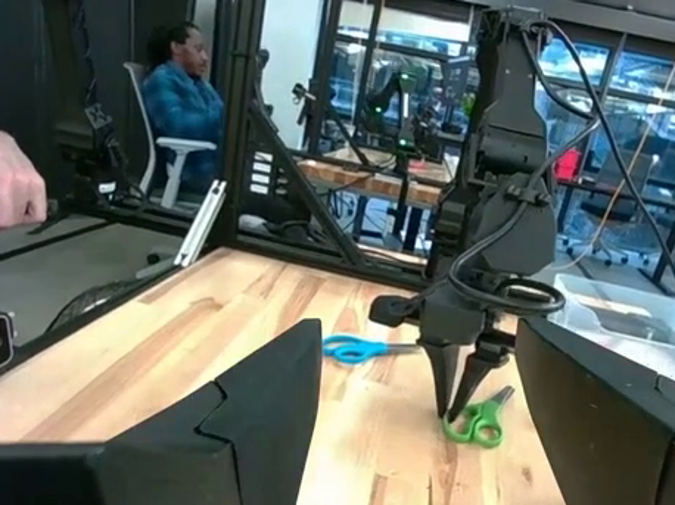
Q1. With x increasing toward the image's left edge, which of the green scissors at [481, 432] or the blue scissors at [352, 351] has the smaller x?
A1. the green scissors

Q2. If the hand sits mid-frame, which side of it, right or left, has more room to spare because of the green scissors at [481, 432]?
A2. left

